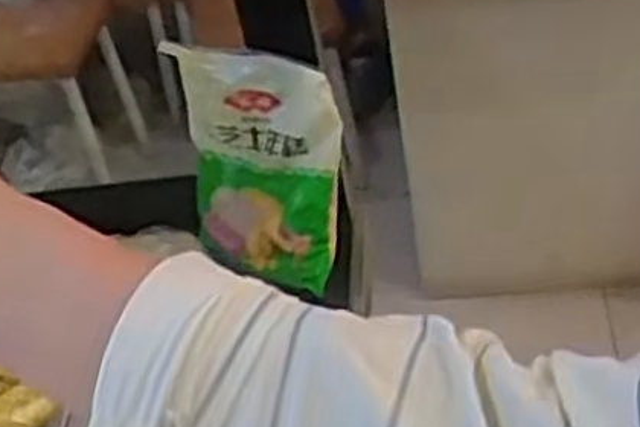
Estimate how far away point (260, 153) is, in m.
0.993
